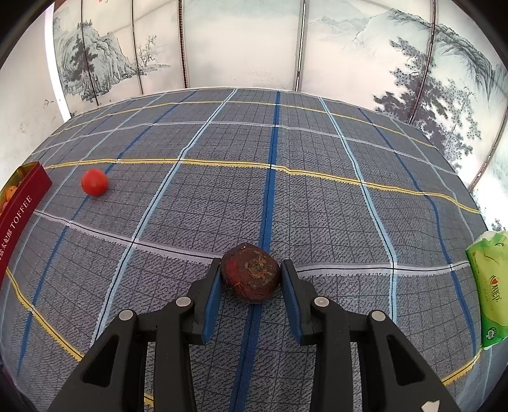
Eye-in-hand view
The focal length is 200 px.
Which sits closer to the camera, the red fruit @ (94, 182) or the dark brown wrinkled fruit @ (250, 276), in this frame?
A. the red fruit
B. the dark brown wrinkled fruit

B

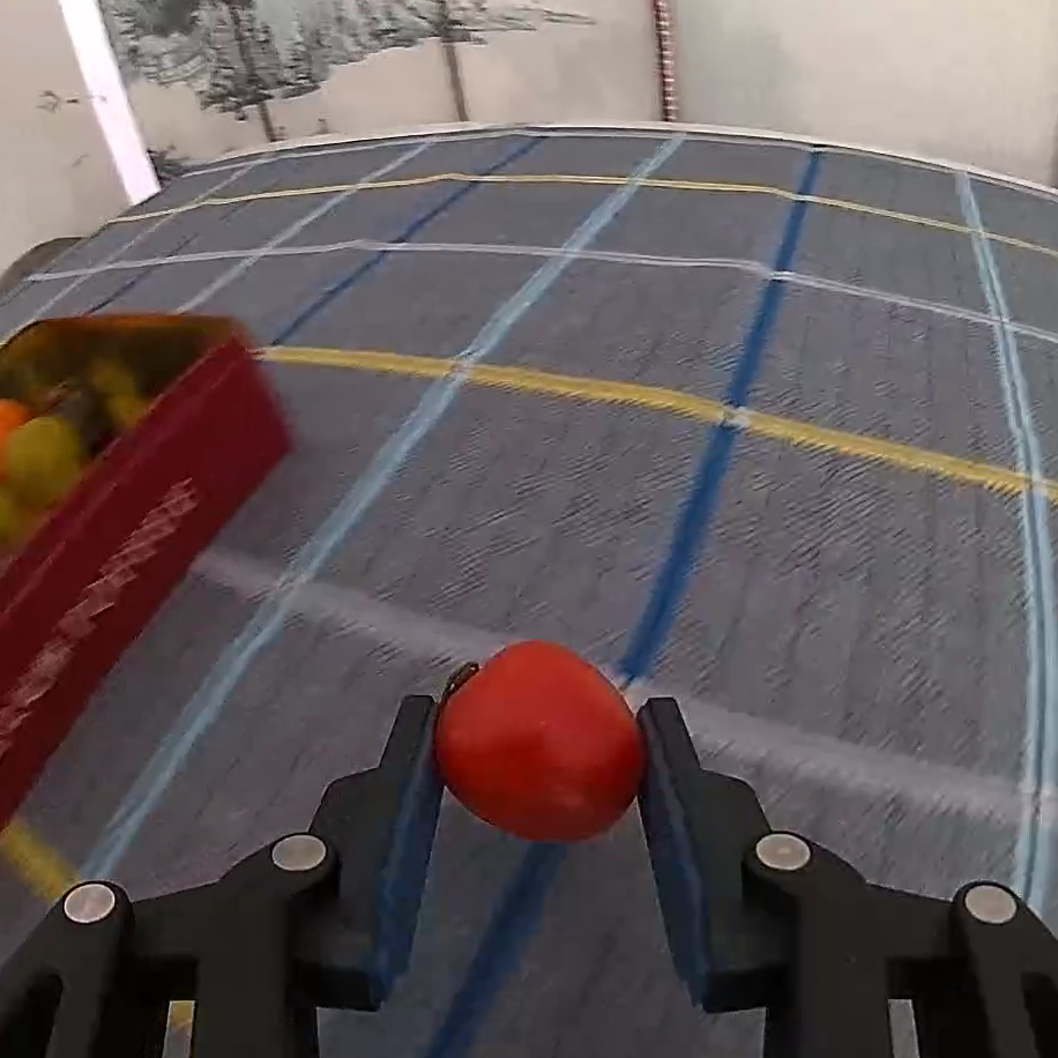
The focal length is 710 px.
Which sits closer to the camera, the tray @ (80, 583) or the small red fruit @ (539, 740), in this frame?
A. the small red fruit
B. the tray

A

